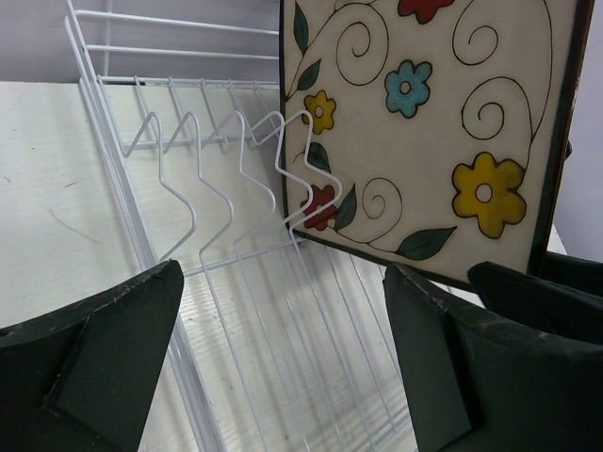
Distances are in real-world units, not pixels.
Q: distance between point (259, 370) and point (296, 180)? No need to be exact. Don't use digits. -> one hundred sixty-one millimetres
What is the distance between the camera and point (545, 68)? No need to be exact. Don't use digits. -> one hundred eighty-three millimetres
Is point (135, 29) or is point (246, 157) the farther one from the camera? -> point (246, 157)
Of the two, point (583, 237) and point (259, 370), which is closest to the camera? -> point (259, 370)
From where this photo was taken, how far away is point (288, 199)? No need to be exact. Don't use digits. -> three hundred thirty-seven millimetres
